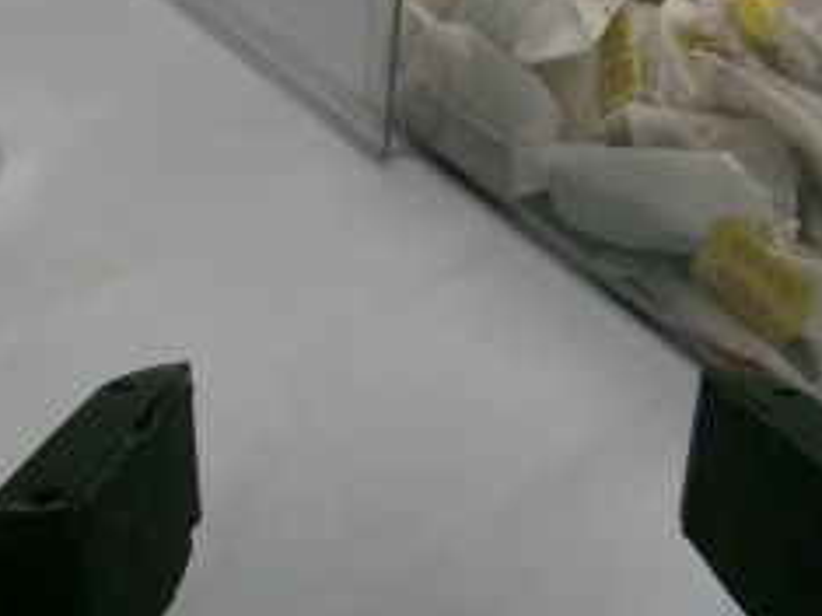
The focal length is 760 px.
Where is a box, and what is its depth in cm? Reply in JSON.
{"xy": [781, 131], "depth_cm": 15.7}
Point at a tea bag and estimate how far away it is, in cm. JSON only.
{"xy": [631, 201], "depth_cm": 17.8}
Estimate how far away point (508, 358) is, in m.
0.19
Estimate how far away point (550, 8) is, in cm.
18.1
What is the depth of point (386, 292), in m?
0.20
